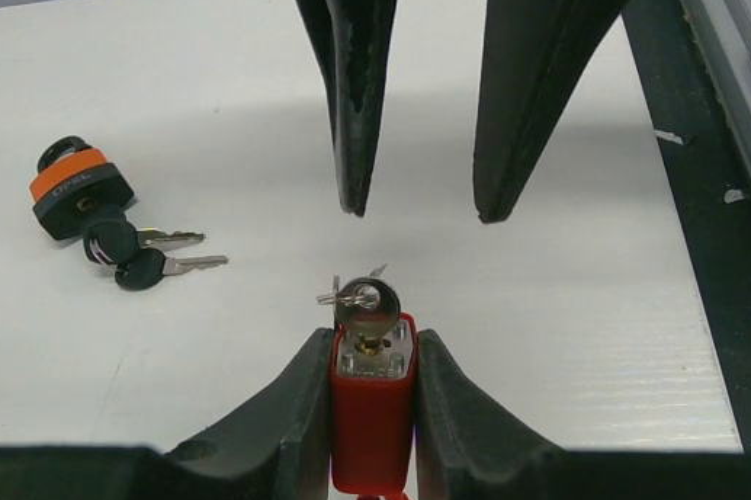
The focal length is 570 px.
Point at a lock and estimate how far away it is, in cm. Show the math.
Pixel: (76, 182)
Edges: (34, 207), (110, 163)
Apparent size = √((110 − 34)² + (207 − 163)²) = 88 px
True size ≈ 4.3 cm
Distance = focal length × true size ÷ apparent size = 570 × 4.3 ÷ 88 = 27.9 cm
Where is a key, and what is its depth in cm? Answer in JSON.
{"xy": [150, 265], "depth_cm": 26.6}
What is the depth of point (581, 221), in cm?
24.7
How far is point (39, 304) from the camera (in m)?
0.273
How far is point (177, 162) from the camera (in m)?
0.319
